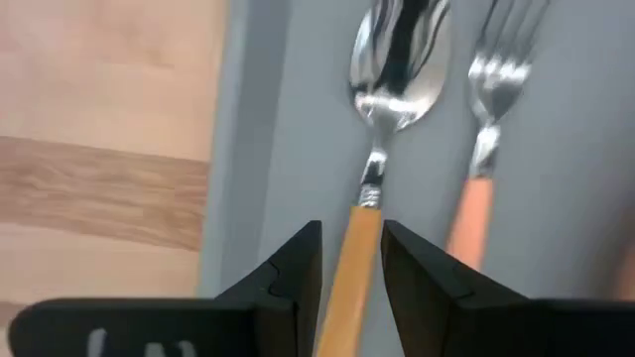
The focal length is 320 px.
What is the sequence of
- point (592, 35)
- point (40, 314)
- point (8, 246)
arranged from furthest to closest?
point (8, 246)
point (592, 35)
point (40, 314)

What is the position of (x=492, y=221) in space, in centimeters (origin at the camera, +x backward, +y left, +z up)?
(-15.2, -8.2, -2.0)

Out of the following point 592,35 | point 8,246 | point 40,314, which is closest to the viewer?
point 40,314

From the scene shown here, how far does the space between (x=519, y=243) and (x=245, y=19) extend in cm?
16.8

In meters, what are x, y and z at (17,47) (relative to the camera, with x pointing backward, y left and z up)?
(-0.161, 0.153, 0.067)

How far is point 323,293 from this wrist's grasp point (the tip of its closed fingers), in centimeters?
6.3

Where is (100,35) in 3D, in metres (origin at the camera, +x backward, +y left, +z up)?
(-0.158, 0.109, 0.072)

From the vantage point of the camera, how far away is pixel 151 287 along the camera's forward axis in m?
0.164

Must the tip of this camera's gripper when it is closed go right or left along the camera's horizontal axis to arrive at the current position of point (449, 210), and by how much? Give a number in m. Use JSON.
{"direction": "right", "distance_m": 0.052}

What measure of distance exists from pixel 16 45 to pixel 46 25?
0.061 ft

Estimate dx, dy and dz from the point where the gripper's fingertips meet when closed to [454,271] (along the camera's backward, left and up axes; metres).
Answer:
(0.040, -0.019, -0.001)

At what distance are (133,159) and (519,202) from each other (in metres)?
0.190

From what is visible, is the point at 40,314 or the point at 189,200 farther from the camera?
the point at 189,200

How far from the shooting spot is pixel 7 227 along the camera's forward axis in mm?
167

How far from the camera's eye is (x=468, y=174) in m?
0.151

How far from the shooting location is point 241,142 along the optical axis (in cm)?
15.6

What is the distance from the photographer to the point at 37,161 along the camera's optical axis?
164mm

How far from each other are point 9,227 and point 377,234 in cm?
19.1

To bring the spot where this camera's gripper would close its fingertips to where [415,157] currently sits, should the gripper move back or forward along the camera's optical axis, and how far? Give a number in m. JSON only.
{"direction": "forward", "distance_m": 0.043}

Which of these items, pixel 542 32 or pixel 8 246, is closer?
pixel 542 32

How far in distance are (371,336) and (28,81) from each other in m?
0.217

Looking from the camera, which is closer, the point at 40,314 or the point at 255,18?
the point at 40,314

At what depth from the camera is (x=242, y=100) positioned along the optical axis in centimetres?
15.4

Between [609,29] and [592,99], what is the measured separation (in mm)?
32

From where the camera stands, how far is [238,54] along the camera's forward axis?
152 mm

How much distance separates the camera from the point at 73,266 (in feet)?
0.544

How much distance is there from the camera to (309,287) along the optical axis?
73 mm
